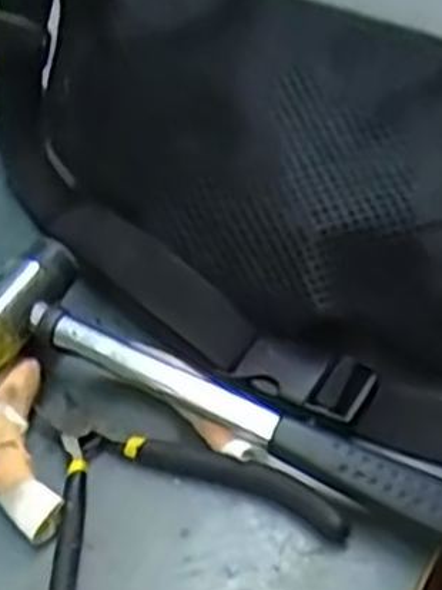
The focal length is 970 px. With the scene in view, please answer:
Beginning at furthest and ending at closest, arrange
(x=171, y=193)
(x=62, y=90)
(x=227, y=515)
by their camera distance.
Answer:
(x=62, y=90) → (x=171, y=193) → (x=227, y=515)

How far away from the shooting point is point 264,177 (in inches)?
15.00

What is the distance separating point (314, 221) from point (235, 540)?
123 mm

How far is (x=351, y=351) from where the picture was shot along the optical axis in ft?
1.22

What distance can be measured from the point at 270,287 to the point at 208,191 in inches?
1.77

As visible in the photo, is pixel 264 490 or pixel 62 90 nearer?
pixel 264 490

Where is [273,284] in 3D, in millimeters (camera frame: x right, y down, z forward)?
(20, -4, 374)

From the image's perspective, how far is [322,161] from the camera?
1.238ft

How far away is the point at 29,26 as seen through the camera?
46.8 cm

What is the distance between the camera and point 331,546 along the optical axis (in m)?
0.32

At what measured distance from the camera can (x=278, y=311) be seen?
0.38 m

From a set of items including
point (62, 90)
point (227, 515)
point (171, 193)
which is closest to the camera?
point (227, 515)

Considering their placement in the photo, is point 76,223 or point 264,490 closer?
point 264,490

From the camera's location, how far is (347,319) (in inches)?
14.43

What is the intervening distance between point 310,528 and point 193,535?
0.04 meters

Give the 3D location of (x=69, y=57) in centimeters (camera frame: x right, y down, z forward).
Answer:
(-7.1, -10.9, 46.6)

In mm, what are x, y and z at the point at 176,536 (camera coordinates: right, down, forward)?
(-15, 82, 324)

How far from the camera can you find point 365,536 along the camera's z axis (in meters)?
0.33

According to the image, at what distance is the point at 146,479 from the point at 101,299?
92 millimetres

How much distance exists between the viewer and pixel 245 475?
33.8 cm

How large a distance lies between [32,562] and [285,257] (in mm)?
147

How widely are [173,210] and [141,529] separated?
0.437ft
